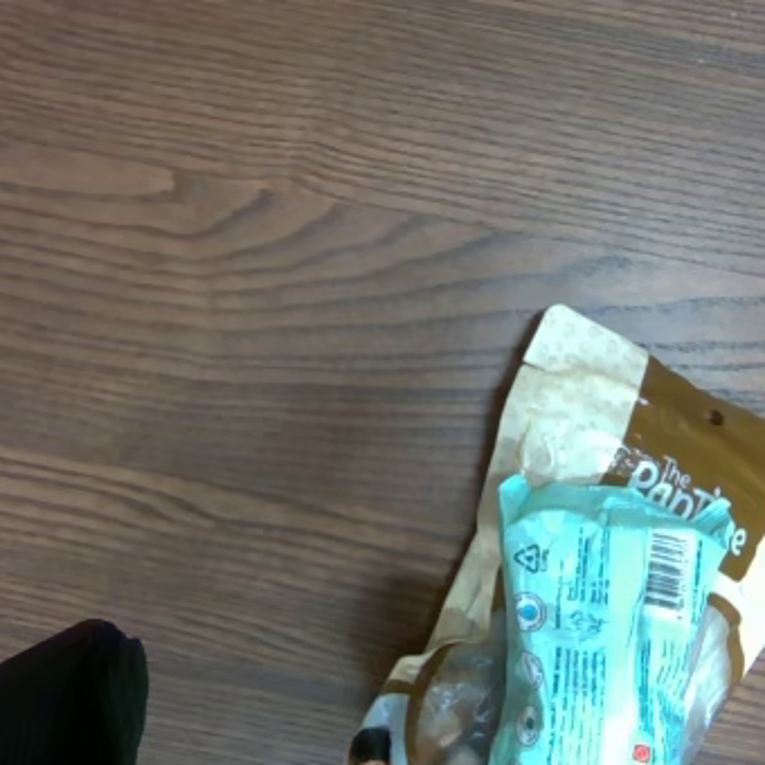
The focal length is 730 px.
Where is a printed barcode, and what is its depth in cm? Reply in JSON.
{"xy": [671, 550], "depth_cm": 24.4}
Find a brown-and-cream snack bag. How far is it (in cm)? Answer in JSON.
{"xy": [606, 424], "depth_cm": 26.2}
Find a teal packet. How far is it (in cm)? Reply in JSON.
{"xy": [610, 563], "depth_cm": 24.3}
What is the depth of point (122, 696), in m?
0.10
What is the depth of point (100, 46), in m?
0.30
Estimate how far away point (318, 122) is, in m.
0.30
